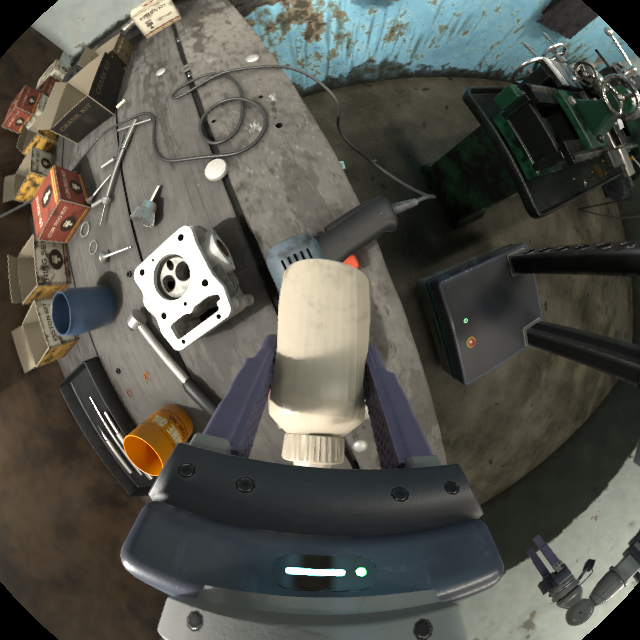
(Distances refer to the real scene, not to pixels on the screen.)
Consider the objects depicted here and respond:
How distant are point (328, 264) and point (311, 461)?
114 mm

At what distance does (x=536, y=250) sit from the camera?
2.338 feet

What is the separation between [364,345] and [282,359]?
0.047 m

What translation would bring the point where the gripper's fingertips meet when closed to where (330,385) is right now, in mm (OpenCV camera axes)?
(5, 11, -48)

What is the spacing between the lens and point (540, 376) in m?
1.211

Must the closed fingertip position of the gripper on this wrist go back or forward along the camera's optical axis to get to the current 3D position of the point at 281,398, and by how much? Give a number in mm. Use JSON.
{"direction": "back", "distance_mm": 50}

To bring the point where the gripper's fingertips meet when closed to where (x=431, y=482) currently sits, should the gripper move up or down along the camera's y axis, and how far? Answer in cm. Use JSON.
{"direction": "down", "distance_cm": 2.2}

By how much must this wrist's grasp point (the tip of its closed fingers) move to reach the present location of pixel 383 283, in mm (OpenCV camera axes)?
(85, -70, 158)

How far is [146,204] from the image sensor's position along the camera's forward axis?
0.904ft

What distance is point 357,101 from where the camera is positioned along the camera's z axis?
96.7 cm

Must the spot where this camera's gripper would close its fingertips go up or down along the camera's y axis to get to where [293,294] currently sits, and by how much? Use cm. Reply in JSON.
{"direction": "up", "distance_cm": 3.6}

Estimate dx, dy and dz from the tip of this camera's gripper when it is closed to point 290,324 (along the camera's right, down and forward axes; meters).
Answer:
(-0.016, -0.018, -0.032)

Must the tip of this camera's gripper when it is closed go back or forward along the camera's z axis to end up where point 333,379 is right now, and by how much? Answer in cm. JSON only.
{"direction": "back", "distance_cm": 4.6}

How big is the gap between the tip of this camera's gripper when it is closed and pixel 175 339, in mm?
190

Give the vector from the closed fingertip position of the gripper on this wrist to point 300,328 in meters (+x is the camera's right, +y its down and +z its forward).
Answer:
(-0.011, -0.016, -0.035)

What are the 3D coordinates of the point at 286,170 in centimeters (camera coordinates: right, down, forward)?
(-4.6, -20.7, 30.1)

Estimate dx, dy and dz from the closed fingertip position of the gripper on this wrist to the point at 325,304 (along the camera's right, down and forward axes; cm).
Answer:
(0.3, -2.9, -2.8)

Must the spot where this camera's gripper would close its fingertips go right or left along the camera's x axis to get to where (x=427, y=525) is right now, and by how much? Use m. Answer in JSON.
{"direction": "right", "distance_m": 0.024}

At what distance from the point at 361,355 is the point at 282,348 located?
0.141 ft

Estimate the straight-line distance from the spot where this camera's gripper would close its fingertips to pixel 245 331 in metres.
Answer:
0.196
